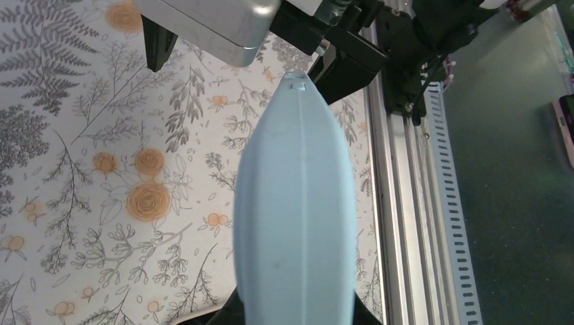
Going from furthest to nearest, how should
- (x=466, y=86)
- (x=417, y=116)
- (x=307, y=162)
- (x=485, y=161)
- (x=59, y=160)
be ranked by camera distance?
(x=466, y=86) → (x=485, y=161) → (x=417, y=116) → (x=59, y=160) → (x=307, y=162)

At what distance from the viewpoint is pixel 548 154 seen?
545 mm

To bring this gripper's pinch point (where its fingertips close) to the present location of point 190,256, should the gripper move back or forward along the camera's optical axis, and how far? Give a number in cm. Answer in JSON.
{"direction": "forward", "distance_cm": 19.0}

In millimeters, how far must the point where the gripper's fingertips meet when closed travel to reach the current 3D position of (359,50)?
108

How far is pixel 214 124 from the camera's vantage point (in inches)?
13.17

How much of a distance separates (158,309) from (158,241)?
0.060 metres

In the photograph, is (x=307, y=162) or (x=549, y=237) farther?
(x=549, y=237)

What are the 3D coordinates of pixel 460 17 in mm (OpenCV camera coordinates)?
(200, -166, 335)

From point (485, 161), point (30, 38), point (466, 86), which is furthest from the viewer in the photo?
point (466, 86)

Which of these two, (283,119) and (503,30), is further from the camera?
(503,30)

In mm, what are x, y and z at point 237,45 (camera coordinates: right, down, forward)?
(-15, -34, 87)

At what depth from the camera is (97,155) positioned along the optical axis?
0.926ft

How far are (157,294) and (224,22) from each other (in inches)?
10.44

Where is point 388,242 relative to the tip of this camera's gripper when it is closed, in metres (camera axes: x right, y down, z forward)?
(0.126, 0.068, 0.279)

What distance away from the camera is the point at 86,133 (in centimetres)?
28.4

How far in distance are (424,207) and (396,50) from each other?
23.4 cm

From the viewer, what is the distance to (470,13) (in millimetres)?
329

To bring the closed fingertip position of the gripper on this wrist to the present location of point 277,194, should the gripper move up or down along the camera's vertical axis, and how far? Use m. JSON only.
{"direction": "up", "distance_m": 0.027}

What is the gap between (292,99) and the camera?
0.083 meters

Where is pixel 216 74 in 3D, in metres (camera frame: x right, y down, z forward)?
(-0.087, -0.105, 0.353)

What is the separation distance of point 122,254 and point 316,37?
10.50 inches

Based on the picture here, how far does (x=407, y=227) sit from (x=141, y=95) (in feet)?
1.179

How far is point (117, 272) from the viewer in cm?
26.0

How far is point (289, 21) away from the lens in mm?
87

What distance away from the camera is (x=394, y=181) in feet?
1.328

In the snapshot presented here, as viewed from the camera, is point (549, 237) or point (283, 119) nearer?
point (283, 119)

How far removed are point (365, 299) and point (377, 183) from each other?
14.5 centimetres
